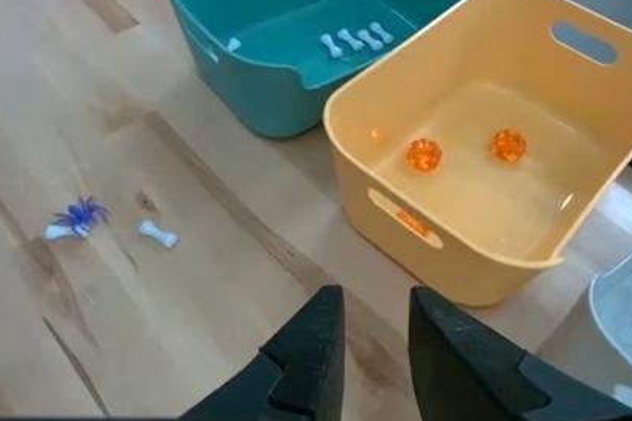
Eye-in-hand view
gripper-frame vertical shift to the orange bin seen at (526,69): 1.4 inches up
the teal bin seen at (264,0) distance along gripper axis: 13.9 inches
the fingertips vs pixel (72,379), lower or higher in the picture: Higher
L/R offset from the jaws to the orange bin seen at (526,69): 5.0 inches to the right
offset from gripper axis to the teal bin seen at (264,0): 2.8 inches to the left; 3.4 inches up
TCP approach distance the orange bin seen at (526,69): 11.5 inches
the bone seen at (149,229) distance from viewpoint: 12.3 inches
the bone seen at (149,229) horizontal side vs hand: Left
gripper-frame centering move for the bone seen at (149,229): 5.0 inches to the left; 2.1 inches down
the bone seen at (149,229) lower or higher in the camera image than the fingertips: Higher
